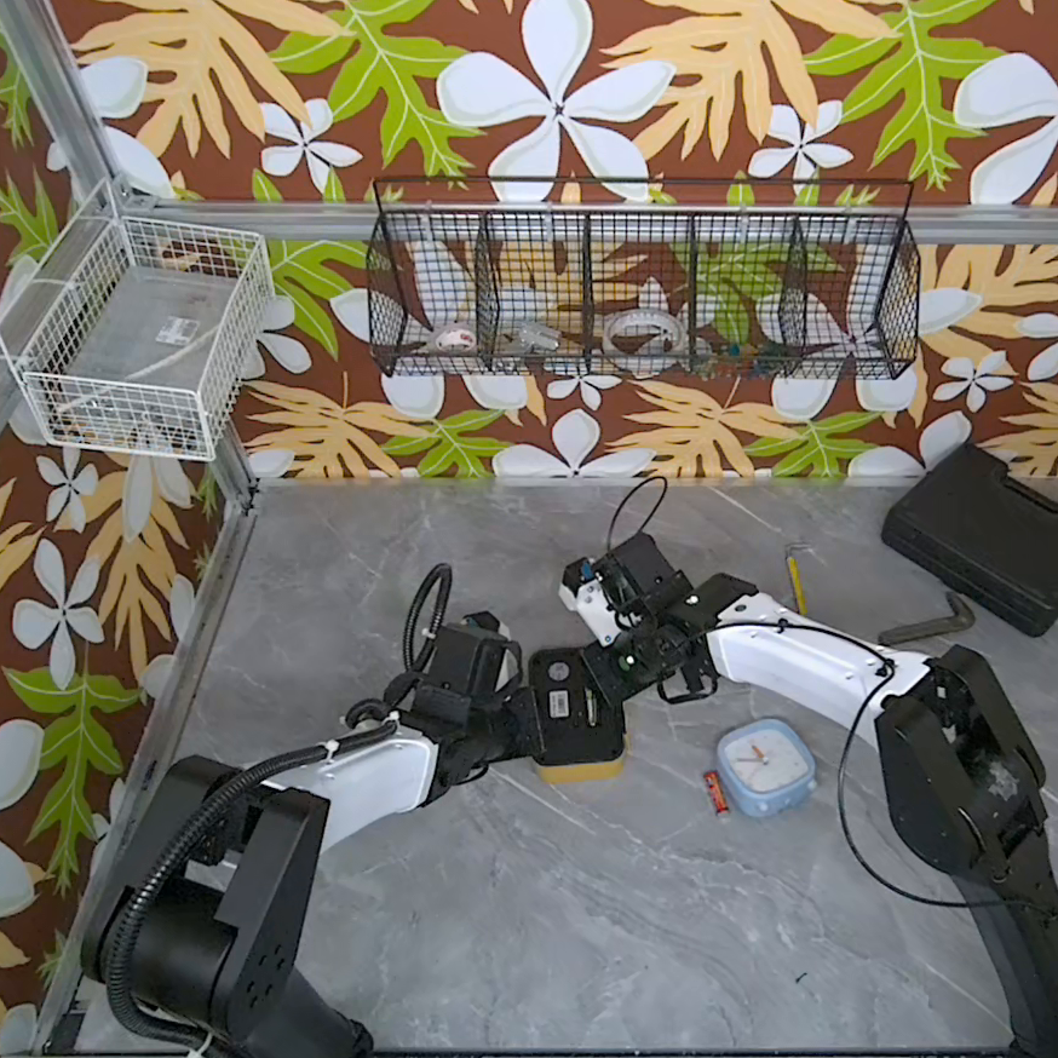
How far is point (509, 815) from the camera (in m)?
0.928
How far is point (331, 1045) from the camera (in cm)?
63.6
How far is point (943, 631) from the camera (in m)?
1.080
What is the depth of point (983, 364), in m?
1.120
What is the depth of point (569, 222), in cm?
92.8
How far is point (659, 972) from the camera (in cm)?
83.3
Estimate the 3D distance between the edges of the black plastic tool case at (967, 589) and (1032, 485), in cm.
19.4
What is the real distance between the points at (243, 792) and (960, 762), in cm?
45.6
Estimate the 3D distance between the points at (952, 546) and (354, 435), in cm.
79.3
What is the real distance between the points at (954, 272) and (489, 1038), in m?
0.937
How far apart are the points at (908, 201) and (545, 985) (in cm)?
85.5
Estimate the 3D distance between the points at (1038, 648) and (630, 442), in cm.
58.3
